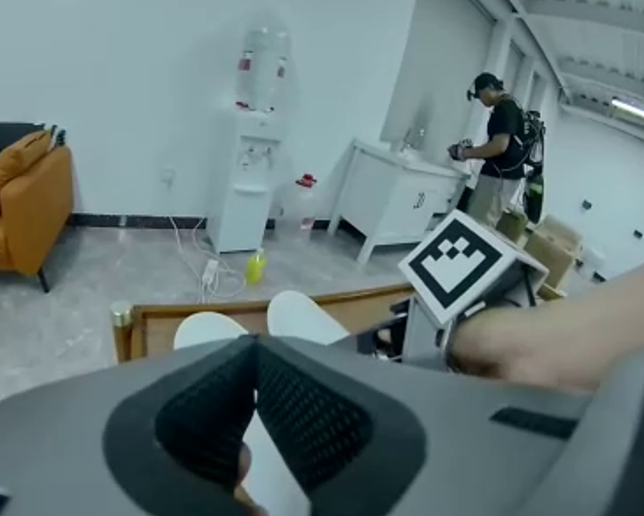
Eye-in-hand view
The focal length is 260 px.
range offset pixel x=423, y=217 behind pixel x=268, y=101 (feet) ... 2.8
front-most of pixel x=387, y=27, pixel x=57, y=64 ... pixel x=57, y=64
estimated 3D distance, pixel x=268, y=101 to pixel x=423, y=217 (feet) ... 4.7
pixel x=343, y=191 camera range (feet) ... 6.8
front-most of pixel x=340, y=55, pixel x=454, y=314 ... pixel x=454, y=314
